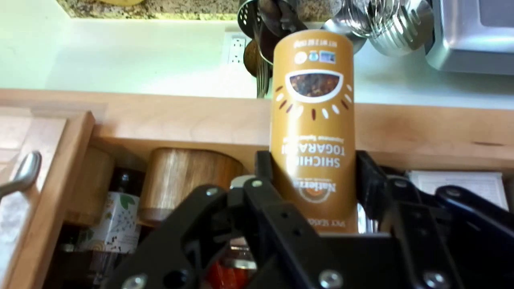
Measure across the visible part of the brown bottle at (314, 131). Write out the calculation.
Real size ≈ 4.5 cm
Edges: (270, 133), (354, 130)
Size in the image = √((354 - 270)² + (133 - 130)²) = 84 px
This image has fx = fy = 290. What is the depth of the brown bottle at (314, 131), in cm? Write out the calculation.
Depth = focal length · real size / size in the image = 290 · 4.5 / 84 = 15.5 cm
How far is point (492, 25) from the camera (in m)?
0.444
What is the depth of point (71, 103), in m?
0.254
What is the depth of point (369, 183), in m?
0.142
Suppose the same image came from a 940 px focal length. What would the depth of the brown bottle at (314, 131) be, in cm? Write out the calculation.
Depth = focal length · real size / size in the image = 940 · 4.5 / 84 = 50.4 cm
